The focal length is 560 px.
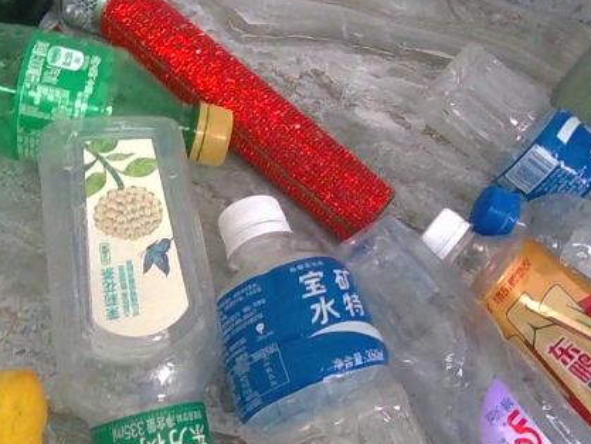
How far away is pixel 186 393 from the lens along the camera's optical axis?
195 mm

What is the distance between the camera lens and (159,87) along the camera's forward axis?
0.26 metres

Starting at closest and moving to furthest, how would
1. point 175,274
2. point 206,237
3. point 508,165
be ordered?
point 175,274
point 206,237
point 508,165

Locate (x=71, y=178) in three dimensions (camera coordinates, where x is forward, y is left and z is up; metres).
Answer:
(0.205, 0.082, 0.016)

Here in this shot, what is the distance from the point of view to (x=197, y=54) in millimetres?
294

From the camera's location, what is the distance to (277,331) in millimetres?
205

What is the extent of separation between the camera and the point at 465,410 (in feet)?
0.75

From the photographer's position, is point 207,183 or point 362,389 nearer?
point 362,389

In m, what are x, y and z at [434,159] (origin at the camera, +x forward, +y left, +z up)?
(0.373, -0.094, 0.042)

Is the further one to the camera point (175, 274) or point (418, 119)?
point (418, 119)

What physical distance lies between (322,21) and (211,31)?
9.4 centimetres

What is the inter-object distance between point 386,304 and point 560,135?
0.17 metres

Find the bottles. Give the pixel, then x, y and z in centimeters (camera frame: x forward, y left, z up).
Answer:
(305, 345), at (20.2, -0.4, -4.4)

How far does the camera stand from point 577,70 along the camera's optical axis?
41.5cm

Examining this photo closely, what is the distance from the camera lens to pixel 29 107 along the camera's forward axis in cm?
22.7

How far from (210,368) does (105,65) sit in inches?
5.29

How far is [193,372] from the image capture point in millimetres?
197

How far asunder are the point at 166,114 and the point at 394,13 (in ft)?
0.91
